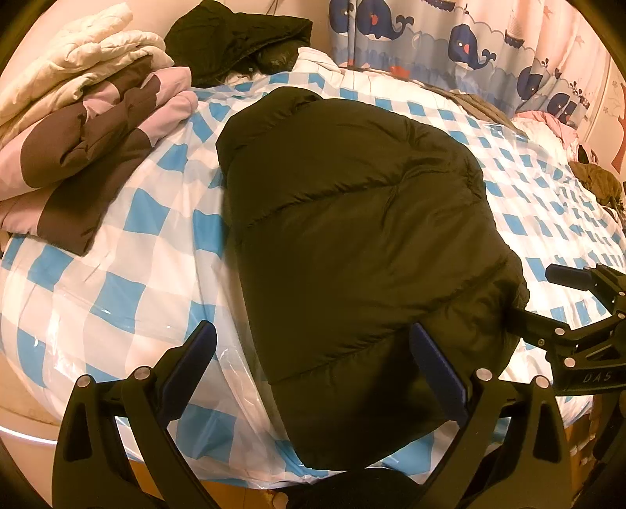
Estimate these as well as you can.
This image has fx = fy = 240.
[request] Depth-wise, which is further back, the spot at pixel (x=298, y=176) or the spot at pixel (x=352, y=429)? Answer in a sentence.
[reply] The spot at pixel (x=298, y=176) is farther.
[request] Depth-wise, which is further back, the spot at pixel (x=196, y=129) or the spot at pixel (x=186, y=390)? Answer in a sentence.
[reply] The spot at pixel (x=196, y=129) is farther.
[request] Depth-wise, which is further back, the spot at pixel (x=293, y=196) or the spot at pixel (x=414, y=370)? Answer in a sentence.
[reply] The spot at pixel (x=293, y=196) is farther.
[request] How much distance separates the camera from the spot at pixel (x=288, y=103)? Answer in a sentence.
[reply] I'd say 23.3 cm.
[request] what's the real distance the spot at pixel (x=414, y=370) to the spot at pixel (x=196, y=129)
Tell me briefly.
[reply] Estimated: 44.9 cm.
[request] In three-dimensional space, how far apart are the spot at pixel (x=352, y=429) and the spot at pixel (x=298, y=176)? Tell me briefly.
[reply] Somewhere around 18.2 cm.
